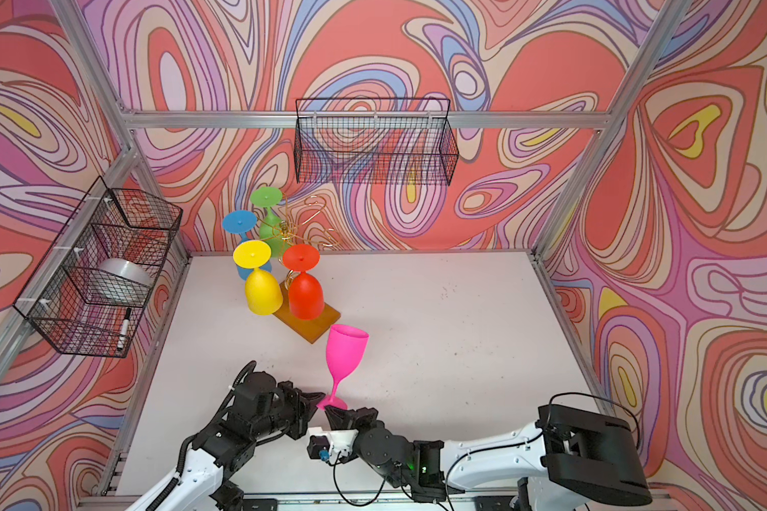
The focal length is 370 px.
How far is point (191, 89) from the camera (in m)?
0.885
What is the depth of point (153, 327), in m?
1.082
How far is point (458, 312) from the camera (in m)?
1.108
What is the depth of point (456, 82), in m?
0.892
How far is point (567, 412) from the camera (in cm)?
47.5
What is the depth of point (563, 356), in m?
1.006
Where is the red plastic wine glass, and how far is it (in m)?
(305, 300), 0.846 m
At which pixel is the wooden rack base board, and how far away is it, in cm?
(312, 330), 102.7 cm
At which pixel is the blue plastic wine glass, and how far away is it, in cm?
(240, 222), 82.4 cm
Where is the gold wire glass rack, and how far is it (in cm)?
(286, 233), 83.8 cm
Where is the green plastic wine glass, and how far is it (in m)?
(271, 230), 0.838 m
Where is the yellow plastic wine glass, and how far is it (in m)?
(264, 295), 0.828 m
